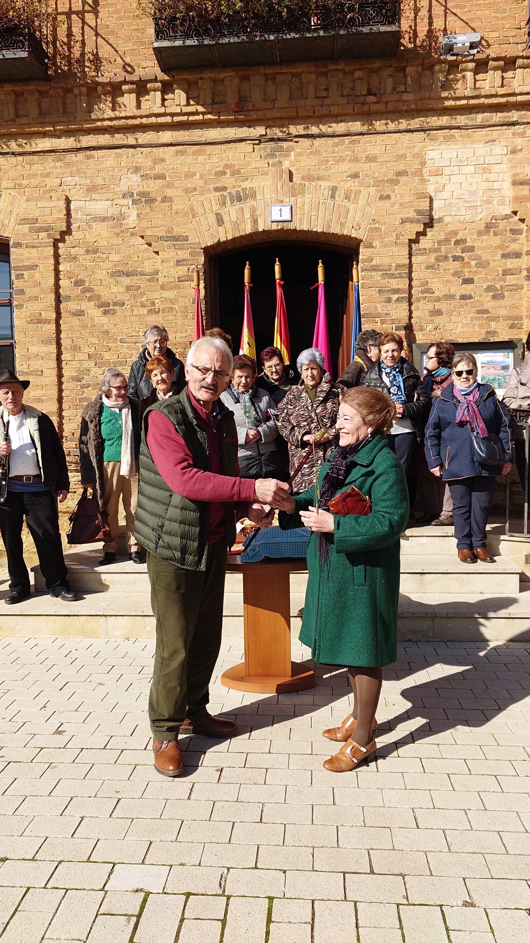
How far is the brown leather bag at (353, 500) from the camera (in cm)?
332.0
